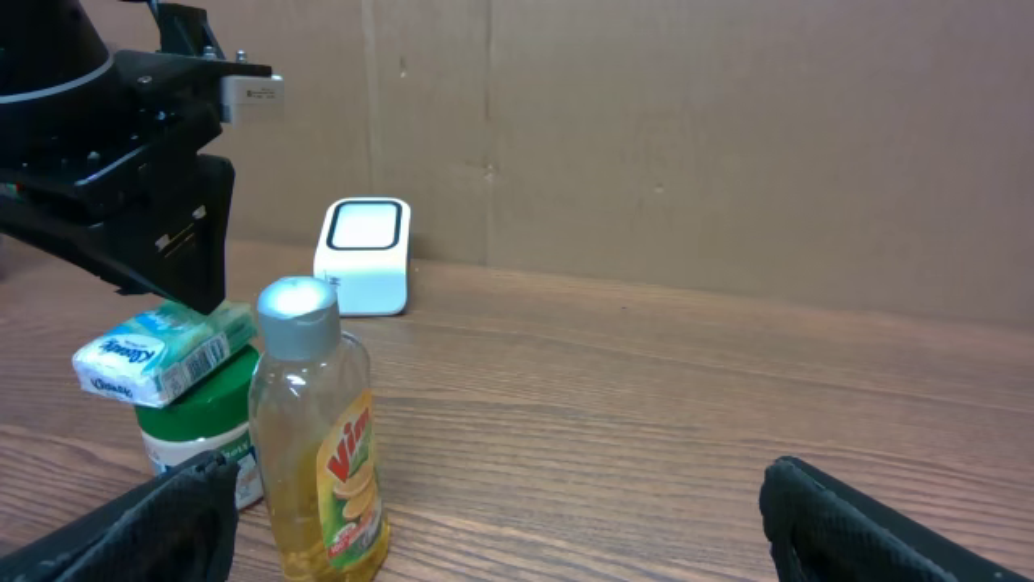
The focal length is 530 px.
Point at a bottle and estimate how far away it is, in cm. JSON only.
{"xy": [311, 401], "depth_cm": 21.5}
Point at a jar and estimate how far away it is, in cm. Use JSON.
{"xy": [199, 425], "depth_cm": 27.0}
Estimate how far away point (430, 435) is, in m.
0.37
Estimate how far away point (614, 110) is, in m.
0.55
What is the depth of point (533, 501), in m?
0.32
